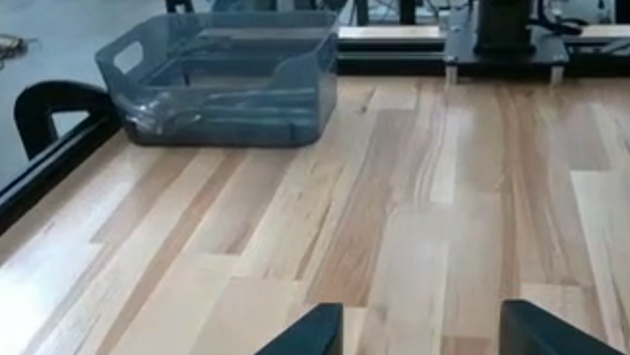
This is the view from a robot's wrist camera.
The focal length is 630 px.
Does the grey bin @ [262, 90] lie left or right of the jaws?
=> Left.
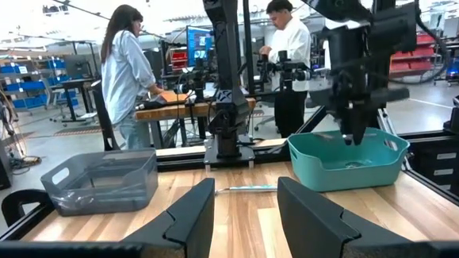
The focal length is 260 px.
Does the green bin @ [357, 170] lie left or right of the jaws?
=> Right.
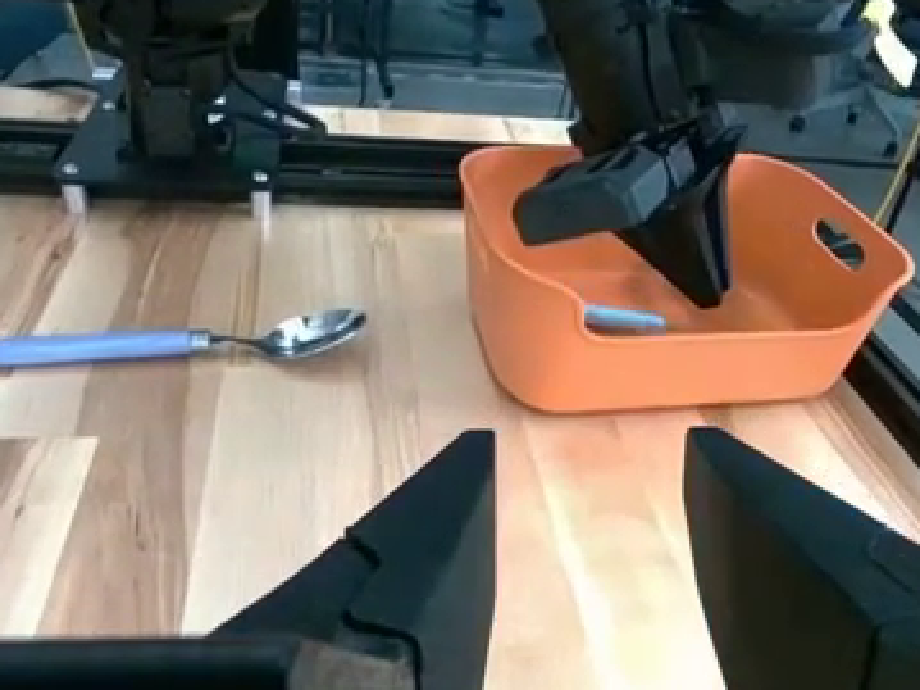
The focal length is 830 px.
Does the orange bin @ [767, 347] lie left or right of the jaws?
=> Right.
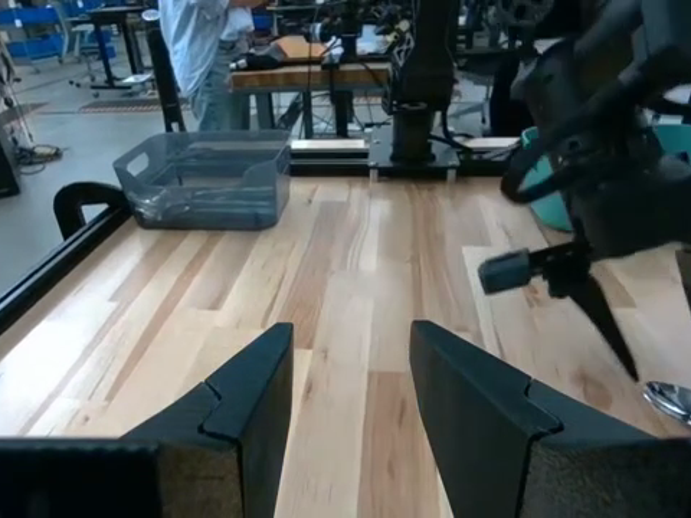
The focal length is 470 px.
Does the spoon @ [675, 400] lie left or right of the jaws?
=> Right.
